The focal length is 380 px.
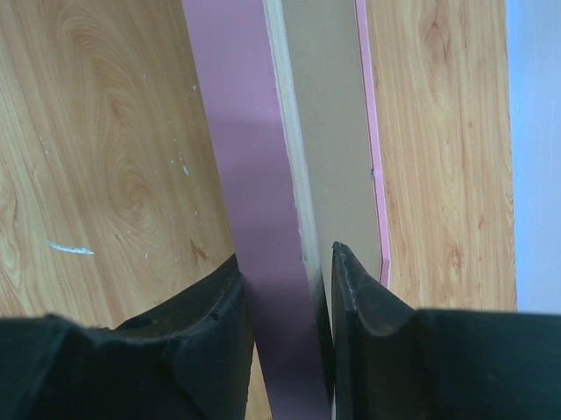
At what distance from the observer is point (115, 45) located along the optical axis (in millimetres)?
291

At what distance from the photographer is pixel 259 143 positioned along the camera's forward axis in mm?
98

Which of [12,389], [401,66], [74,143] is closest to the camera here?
[12,389]

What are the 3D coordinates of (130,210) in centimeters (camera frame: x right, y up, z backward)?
(-12.1, 0.0, -31.2)

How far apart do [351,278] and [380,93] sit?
0.363m

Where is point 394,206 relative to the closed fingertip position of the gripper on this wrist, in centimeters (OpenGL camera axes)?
(13.6, 2.1, -30.5)

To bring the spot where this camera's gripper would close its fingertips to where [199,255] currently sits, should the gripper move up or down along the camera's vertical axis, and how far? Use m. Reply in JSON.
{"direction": "down", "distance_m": 0.024}

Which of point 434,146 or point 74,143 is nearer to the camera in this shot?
point 74,143

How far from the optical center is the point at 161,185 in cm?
32.1

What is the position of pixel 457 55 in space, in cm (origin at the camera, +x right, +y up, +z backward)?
(23.0, 20.1, -47.1)

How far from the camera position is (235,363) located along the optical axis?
107 mm

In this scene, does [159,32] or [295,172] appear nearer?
[295,172]

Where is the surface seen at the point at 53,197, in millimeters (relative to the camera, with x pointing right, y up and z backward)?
(-166, 9, -287)

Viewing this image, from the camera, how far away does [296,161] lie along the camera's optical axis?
0.104m

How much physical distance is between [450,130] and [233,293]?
47.1 centimetres

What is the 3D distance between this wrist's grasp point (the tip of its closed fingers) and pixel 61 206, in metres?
0.219

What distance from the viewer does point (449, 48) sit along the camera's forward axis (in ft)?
1.516

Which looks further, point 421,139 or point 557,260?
point 557,260

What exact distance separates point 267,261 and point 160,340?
0.171 ft

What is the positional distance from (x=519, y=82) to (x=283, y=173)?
58.6 cm

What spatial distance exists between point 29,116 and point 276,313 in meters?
0.256

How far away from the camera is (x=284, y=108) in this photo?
97 mm

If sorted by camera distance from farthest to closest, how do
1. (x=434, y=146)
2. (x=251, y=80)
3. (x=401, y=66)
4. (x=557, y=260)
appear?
1. (x=557, y=260)
2. (x=434, y=146)
3. (x=401, y=66)
4. (x=251, y=80)

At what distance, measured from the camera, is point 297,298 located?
0.358 feet

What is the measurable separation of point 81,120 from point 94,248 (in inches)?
3.86

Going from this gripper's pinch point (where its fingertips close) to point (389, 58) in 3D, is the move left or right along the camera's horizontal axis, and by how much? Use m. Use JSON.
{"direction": "right", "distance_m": 0.121}

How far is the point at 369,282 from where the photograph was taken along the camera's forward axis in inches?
3.91
